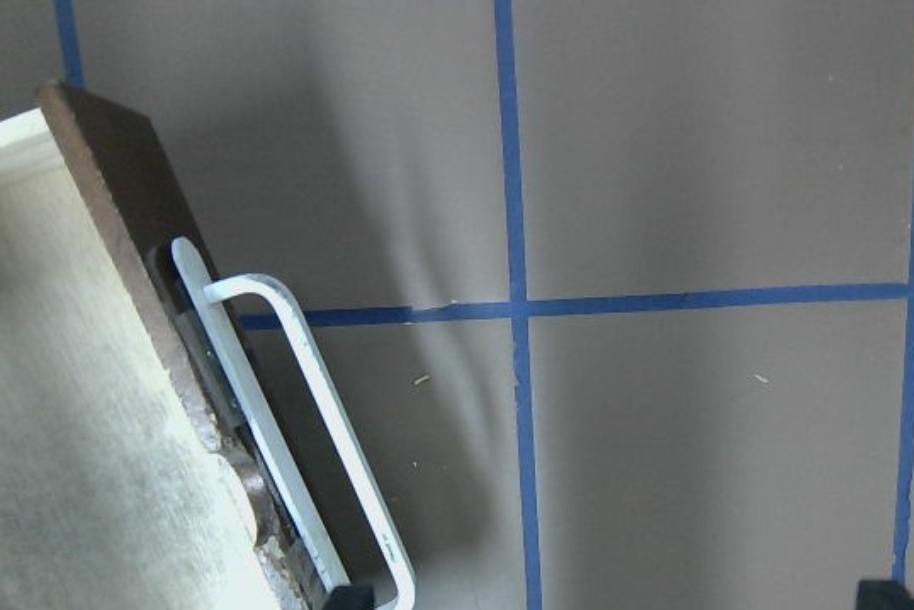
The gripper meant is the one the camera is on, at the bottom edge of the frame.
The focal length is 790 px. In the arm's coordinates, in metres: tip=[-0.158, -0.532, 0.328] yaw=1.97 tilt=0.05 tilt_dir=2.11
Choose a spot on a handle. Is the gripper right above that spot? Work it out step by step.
Handle: pixel (206, 293)
Where the gripper would land: (563, 362)
Gap right in the picture ≈ -0.144 m
Gap up in the picture ≈ 0.054 m
Picture right, in the arm's axes = (cos(yaw), sin(yaw)) = (cos(1.97), sin(1.97)) = (-0.389, 0.921)
Picture up, in the arm's axes = (-sin(yaw), cos(yaw)) = (-0.921, -0.389)
Move = gap right × picture right + gap up × picture up = -0.144 × (-0.389, 0.921) + 0.054 × (-0.921, -0.389) = (0.006, -0.154) m
Target = tip + move = (-0.158, -0.532) + (0.006, -0.154) = (-0.152, -0.686) m
Length of the move = √(0.006² + (-0.154)²) = 0.154 m
Lined up (within 0.02 m)? 0.154 ≥ 0.02, so no
